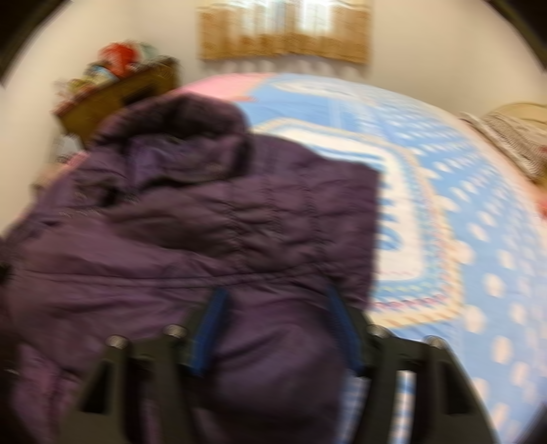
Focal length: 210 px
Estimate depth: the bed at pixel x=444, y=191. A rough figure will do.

About 22 cm

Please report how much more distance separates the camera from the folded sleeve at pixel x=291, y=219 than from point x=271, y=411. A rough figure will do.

About 5 cm

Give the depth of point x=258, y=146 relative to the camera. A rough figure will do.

About 21 cm

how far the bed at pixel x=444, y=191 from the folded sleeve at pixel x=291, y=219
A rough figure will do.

About 25 cm

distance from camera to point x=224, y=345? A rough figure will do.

About 10 cm

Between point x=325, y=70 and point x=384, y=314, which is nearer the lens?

Point x=384, y=314

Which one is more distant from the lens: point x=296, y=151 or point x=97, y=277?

Point x=296, y=151

